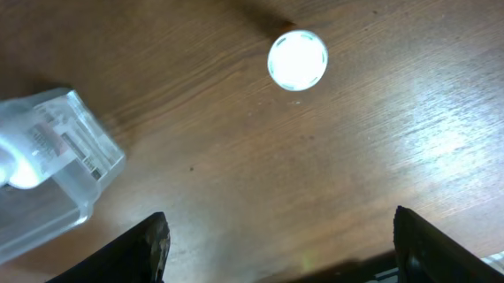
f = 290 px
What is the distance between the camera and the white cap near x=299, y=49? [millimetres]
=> 163
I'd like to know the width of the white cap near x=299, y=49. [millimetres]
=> 34
